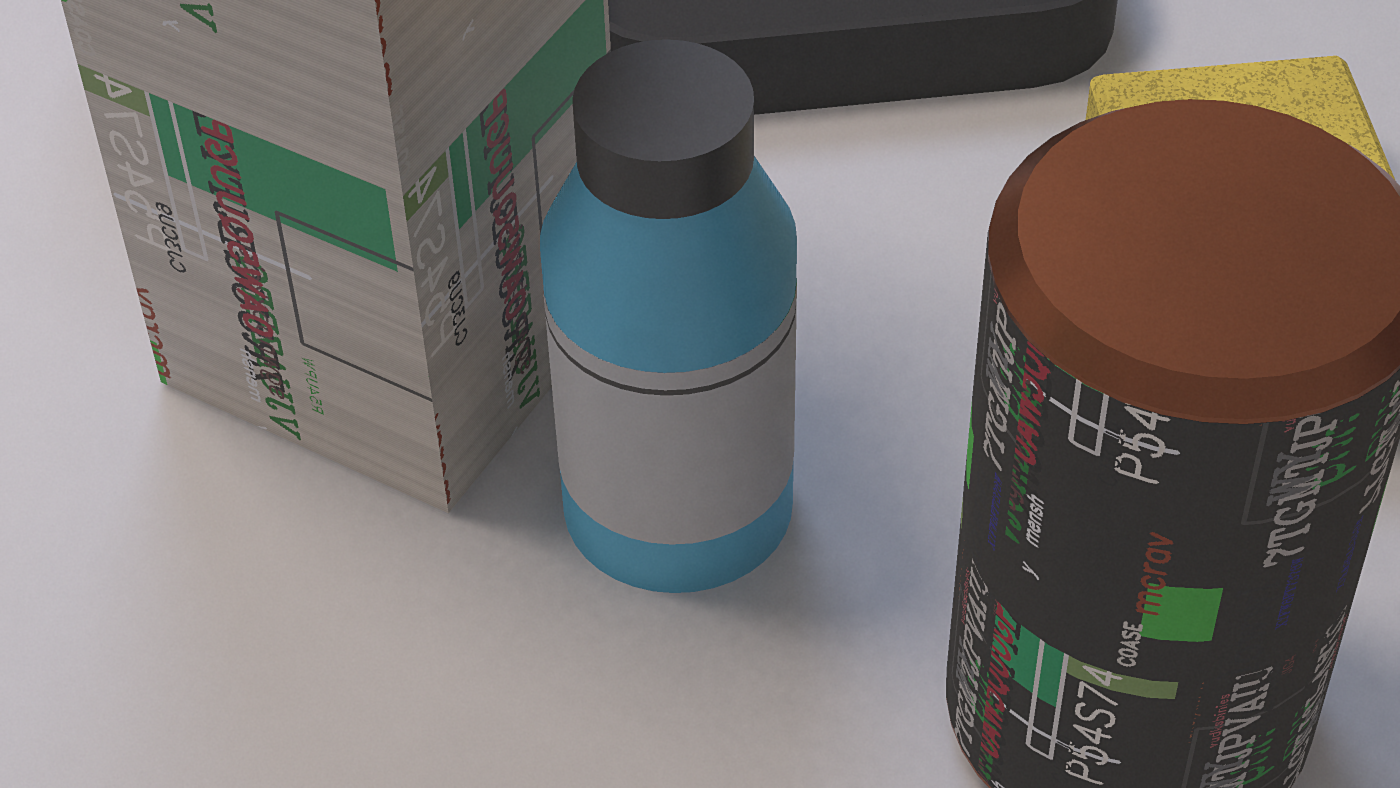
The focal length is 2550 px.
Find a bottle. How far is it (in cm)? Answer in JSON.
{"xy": [671, 323], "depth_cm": 42.9}
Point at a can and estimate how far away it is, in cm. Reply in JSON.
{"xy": [1172, 448], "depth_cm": 36.0}
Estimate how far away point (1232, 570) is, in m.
0.380
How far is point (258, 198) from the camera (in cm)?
45.6
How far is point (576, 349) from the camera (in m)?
0.442
